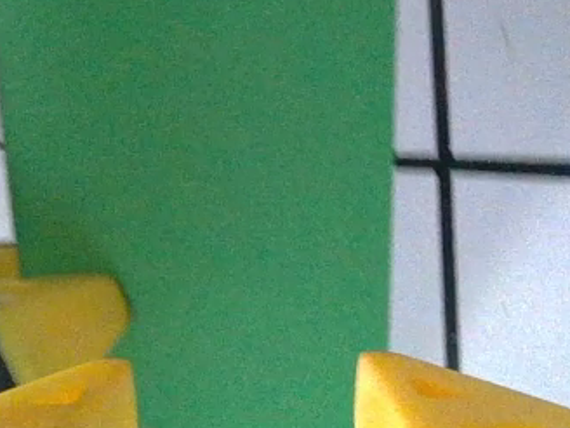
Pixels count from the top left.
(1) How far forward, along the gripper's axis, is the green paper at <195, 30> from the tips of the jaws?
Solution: approximately 109 millimetres
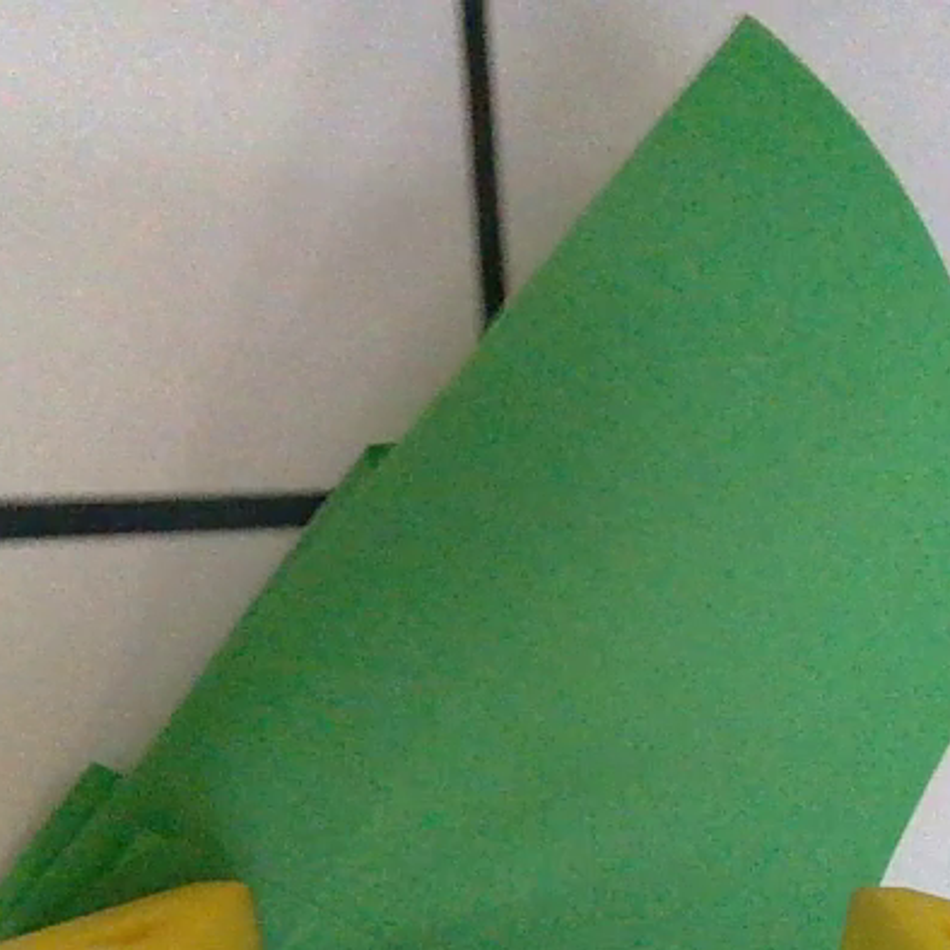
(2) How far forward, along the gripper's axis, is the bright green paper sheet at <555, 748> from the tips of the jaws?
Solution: approximately 23 millimetres
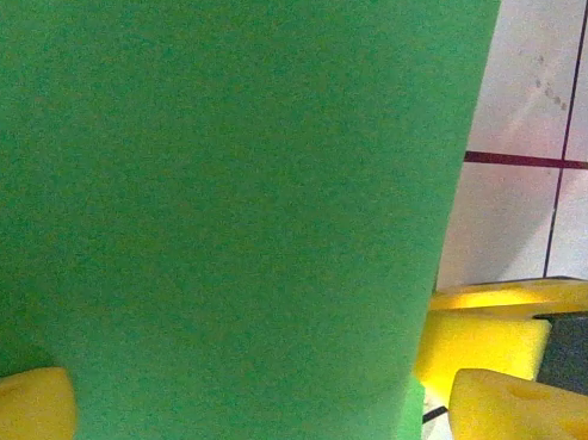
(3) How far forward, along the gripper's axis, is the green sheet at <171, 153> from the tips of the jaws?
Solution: approximately 22 millimetres
